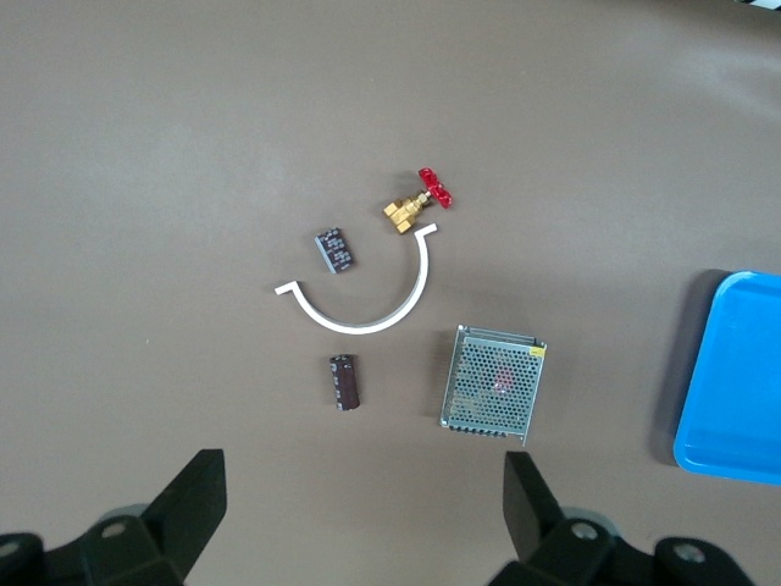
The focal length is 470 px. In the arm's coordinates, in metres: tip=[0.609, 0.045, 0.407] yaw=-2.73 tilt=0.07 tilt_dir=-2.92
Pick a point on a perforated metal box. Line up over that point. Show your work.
Perforated metal box: at (494, 365)
Going straight down, the gripper lands at: (361, 315)
Error right in the image ≈ 0.154 m
Error up in the image ≈ -0.057 m
Image right, in the arm's axes = (cos(yaw), sin(yaw)) = (cos(-2.73), sin(-2.73)) = (-0.916, -0.400)
Image up, in the arm's axes = (-sin(yaw), cos(yaw)) = (0.400, -0.916)
Move = error right × image right + error up × image up = 0.154 × (-0.916, -0.400) + (-0.057) × (0.400, -0.916) = (-0.164, -0.009) m
Target = tip + move = (0.609, 0.045) + (-0.164, -0.009) = (0.445, 0.036) m
Distance to move = √((-0.164)² + (-0.009)²) = 0.164 m
Lined up before the move (within 0.02 m)? 0.164 ≥ 0.02, so no
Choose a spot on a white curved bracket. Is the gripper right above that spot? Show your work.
White curved bracket: at (375, 326)
Going straight down, the gripper lands at: (361, 315)
Error right in the image ≈ 0.015 m
Error up in the image ≈ -0.010 m
Image right, in the arm's axes = (cos(yaw), sin(yaw)) = (cos(-2.73), sin(-2.73)) = (-0.916, -0.400)
Image up, in the arm's axes = (-sin(yaw), cos(yaw)) = (0.400, -0.916)
Move = error right × image right + error up × image up = 0.015 × (-0.916, -0.400) + (-0.010) × (0.400, -0.916) = (-0.018, 0.003) m
Target = tip + move = (0.609, 0.045) + (-0.018, 0.003) = (0.591, 0.048) m
Distance to move = √((-0.018)² + 0.003²) = 0.018 m
Lined up (within 0.02 m)? 0.018 < 0.02, so yes
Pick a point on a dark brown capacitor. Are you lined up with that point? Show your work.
Dark brown capacitor: at (343, 365)
Going straight down, the gripper lands at: (361, 315)
Error right in the image ≈ -0.022 m
Error up in the image ≈ -0.056 m
Image right, in the arm's axes = (cos(yaw), sin(yaw)) = (cos(-2.73), sin(-2.73)) = (-0.916, -0.400)
Image up, in the arm's axes = (-sin(yaw), cos(yaw)) = (0.400, -0.916)
Move = error right × image right + error up × image up = -0.022 × (-0.916, -0.400) + (-0.056) × (0.400, -0.916) = (-0.002, 0.060) m
Target = tip + move = (0.609, 0.045) + (-0.002, 0.060) = (0.607, 0.105) m
Distance to move = √((-0.002)² + 0.060²) = 0.060 m
Lined up (within 0.02 m)? 0.060 ≥ 0.02, so no
